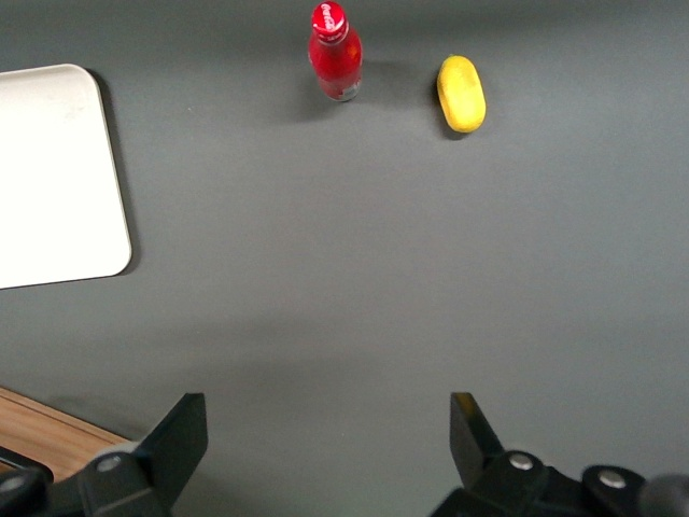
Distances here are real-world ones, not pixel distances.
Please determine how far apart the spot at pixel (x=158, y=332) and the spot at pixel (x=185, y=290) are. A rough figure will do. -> 71 millimeters
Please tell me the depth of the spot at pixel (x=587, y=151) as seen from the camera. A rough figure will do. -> 513 millimeters
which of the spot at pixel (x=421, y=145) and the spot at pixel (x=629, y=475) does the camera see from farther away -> The spot at pixel (x=421, y=145)
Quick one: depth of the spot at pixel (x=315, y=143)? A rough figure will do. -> 518 millimeters
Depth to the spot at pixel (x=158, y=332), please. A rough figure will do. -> 558 millimeters
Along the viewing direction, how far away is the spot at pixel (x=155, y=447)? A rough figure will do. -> 106 millimeters
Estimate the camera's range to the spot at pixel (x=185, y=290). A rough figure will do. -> 549 millimeters
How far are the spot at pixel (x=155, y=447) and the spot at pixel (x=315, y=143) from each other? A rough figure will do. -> 455 millimeters
